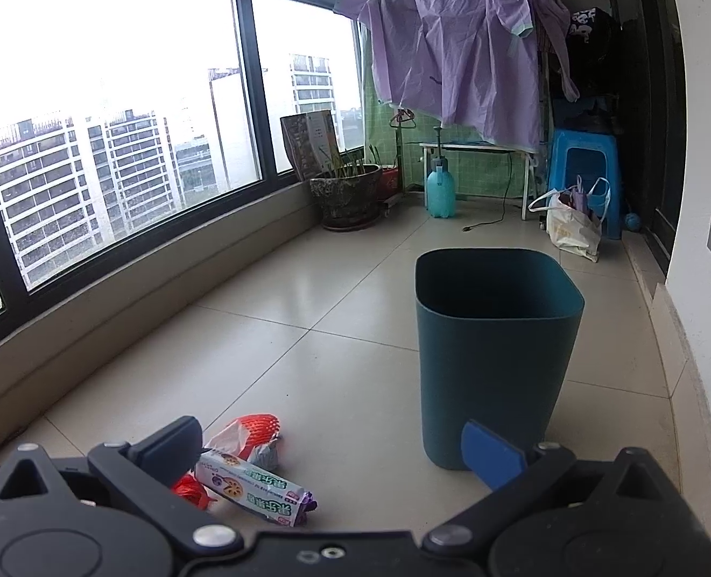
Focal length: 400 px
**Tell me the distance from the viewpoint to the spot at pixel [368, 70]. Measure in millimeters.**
Depth: 1755 mm.

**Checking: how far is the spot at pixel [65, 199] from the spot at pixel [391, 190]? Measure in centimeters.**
About 130.5 cm apart.

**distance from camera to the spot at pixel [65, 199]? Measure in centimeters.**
It's roughly 81.2 cm from the lens.

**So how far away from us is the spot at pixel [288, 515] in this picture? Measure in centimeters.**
Estimated at 46.9 cm.

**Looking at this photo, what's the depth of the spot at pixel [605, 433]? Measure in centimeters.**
Depth: 55.5 cm.

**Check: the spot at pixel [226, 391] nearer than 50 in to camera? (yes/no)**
yes

